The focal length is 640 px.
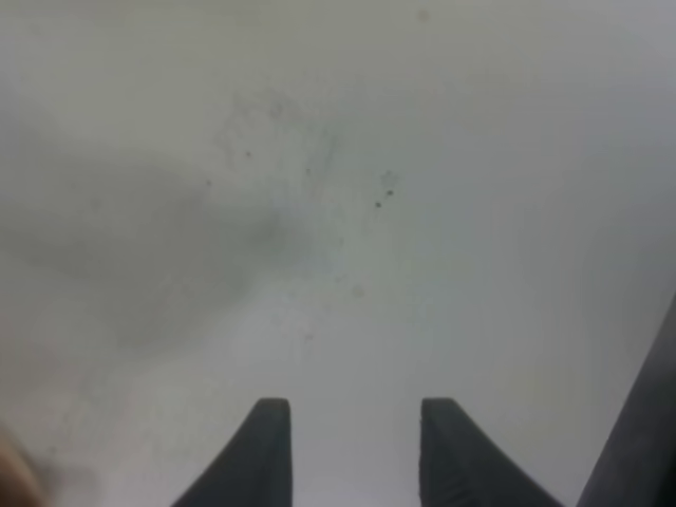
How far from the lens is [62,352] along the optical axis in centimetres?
17.3

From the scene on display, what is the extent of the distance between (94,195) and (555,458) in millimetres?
179

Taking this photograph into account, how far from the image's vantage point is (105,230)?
0.169m

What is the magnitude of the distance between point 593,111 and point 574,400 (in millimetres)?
100

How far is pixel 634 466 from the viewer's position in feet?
0.796

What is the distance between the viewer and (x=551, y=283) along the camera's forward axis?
0.215m

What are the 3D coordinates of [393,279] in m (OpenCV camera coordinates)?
(0.018, 0.009, 0.197)

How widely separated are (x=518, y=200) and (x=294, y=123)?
0.077m

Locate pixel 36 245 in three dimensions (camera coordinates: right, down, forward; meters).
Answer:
(-0.076, -0.001, 0.165)

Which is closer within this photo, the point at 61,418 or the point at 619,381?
the point at 61,418

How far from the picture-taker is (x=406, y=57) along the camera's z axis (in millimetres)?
183

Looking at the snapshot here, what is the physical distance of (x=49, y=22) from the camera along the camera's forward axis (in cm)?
15.5

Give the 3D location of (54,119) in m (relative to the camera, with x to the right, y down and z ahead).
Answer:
(-0.070, -0.032, 0.160)

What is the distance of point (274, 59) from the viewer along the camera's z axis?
0.561 ft

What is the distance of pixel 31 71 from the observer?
0.157m

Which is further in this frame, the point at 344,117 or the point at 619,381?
the point at 619,381

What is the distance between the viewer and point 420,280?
0.656ft

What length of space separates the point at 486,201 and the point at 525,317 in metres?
0.043

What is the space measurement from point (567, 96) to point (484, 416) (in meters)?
0.108

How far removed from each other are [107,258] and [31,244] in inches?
0.72
